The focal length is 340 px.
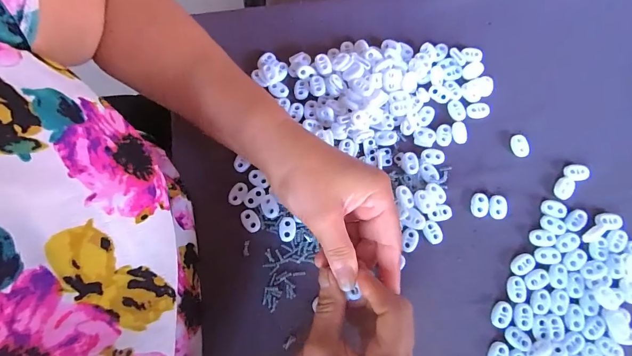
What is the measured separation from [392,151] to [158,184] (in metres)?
0.23

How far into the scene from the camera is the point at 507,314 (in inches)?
11.82

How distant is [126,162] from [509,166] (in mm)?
334

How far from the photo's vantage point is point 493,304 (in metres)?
0.31

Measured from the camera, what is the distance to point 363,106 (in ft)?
1.11

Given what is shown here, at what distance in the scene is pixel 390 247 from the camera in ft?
0.80

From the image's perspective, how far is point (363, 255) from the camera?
0.26m

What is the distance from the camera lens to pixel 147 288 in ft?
0.65

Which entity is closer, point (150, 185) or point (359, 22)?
point (150, 185)

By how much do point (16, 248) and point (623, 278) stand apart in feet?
1.46

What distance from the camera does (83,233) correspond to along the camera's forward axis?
0.17m

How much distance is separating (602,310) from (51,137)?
1.389 ft

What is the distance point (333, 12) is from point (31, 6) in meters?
0.30

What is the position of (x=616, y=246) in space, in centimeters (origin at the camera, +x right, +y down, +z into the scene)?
(27.7, 6.3, 31.4)

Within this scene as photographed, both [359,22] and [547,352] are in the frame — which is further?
[359,22]

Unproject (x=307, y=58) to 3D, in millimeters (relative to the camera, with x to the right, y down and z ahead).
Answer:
(-9, -127, 361)

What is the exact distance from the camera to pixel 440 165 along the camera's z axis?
0.34 m

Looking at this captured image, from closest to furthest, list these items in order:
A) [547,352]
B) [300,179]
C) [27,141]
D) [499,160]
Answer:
[27,141] → [300,179] → [547,352] → [499,160]

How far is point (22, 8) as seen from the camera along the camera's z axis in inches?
7.29

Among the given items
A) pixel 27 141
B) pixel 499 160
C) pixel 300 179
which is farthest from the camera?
pixel 499 160

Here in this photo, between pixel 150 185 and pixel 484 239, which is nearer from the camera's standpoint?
pixel 150 185

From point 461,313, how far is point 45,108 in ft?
1.10

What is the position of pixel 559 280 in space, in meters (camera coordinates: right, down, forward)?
(0.220, 0.092, 0.309)
